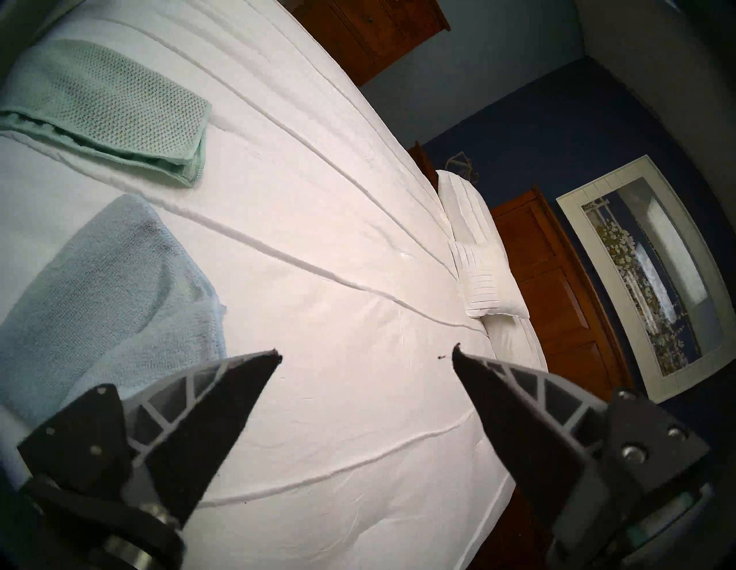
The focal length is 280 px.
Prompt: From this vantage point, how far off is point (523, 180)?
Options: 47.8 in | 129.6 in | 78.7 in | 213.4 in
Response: 78.7 in

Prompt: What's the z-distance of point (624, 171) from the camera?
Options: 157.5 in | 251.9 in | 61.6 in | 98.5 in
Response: 61.6 in

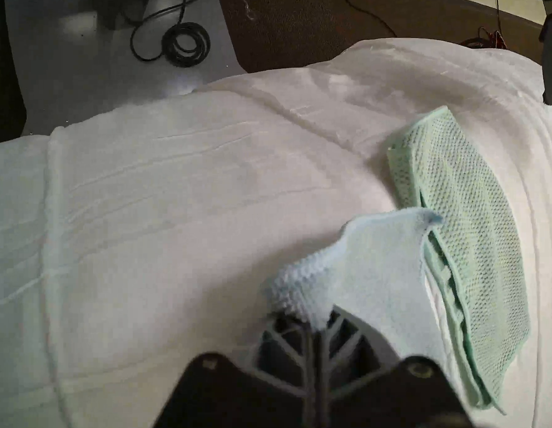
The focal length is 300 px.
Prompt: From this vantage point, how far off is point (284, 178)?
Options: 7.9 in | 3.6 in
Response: 7.9 in

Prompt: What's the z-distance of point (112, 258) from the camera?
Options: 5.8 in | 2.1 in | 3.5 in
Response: 5.8 in

